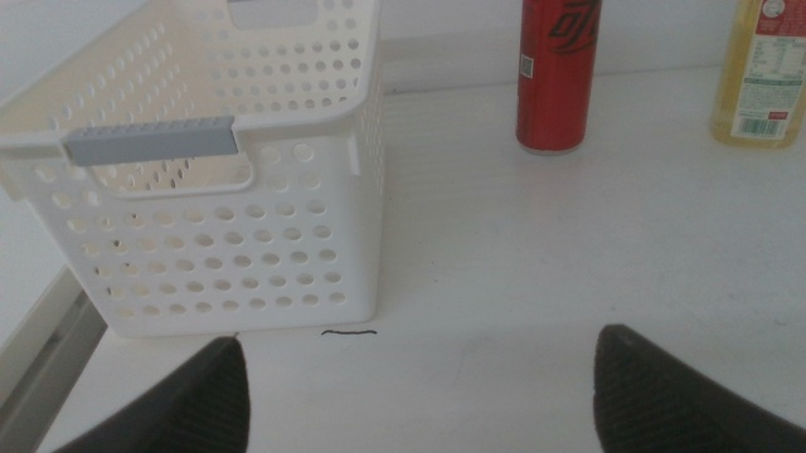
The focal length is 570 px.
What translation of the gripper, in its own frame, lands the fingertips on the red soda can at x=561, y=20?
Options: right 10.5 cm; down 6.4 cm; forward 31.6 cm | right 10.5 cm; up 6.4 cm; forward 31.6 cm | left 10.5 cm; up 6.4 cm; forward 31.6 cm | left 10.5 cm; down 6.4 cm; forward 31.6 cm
right 10.5 cm; up 6.4 cm; forward 31.6 cm
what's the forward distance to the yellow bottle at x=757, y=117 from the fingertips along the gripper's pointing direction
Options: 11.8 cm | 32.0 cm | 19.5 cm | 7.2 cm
32.0 cm
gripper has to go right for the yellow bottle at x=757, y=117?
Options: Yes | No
Yes
